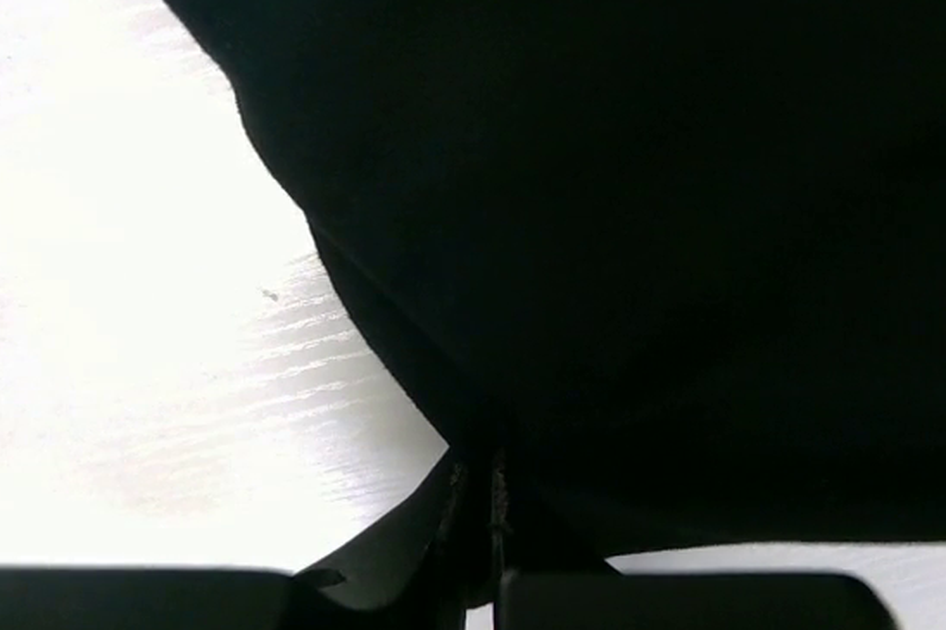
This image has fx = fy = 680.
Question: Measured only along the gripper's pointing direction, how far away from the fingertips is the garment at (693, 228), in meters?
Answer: Around 0.025 meters.

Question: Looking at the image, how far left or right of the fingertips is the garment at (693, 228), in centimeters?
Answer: 4.2 centimeters right.

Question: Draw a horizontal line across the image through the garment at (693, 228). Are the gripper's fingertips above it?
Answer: No.

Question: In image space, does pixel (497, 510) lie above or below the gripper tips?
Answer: Below.

